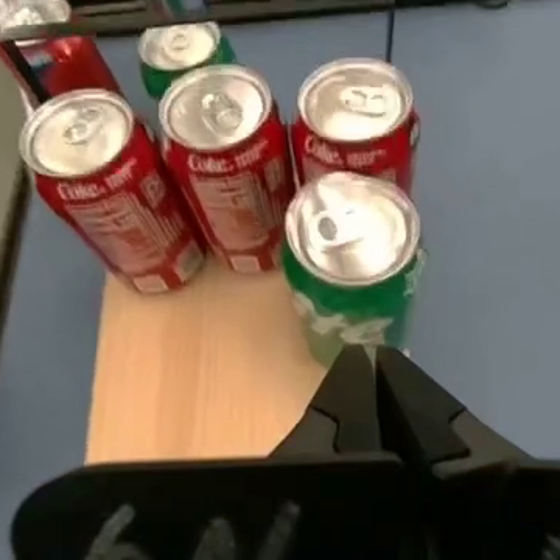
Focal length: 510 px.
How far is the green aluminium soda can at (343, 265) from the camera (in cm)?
21.2
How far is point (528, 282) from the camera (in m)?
0.376
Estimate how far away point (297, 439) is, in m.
0.066
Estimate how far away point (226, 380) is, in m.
0.307
